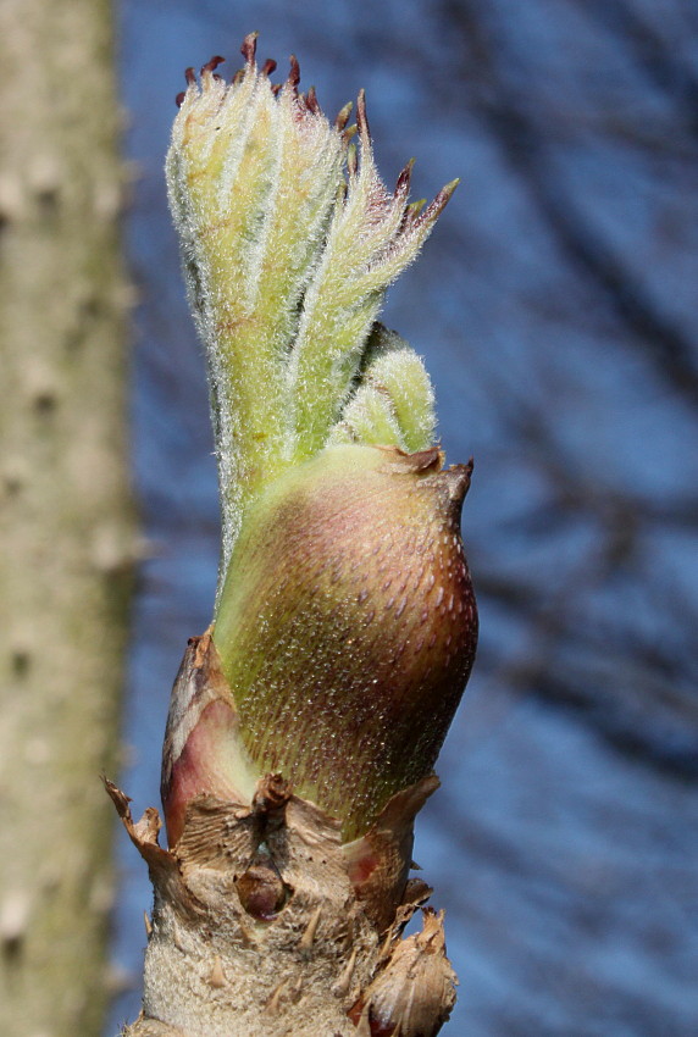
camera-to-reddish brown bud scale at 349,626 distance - 11.5 centimeters
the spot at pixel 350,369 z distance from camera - 12.7 centimeters
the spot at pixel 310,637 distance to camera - 11.5 centimeters
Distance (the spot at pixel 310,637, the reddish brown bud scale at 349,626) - 0.3 centimeters
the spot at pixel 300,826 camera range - 11.4 centimeters
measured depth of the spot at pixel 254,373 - 12.6 centimeters
